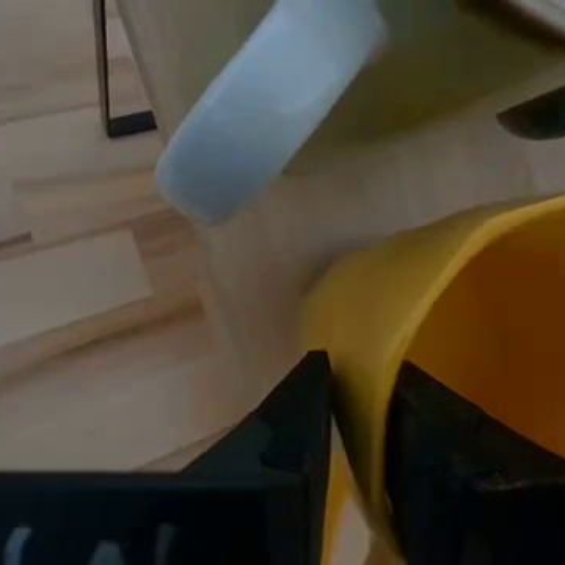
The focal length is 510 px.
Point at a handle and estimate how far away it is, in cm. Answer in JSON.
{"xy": [264, 104], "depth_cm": 7.3}
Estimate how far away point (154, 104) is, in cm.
17.2
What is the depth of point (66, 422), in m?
0.283
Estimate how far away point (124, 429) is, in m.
0.295
